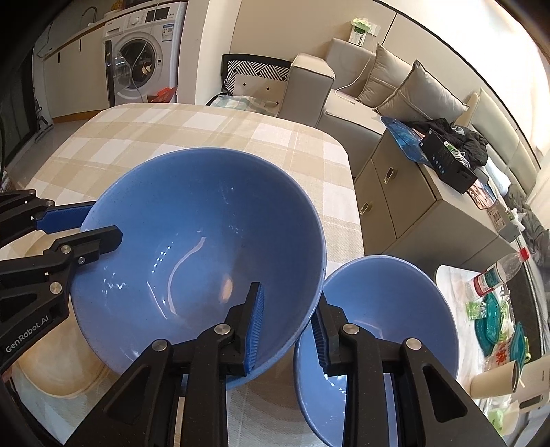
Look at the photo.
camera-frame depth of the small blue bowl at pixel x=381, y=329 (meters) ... 0.19
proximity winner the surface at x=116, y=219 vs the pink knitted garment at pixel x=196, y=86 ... Not in this picture.
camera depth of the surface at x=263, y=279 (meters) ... 0.17
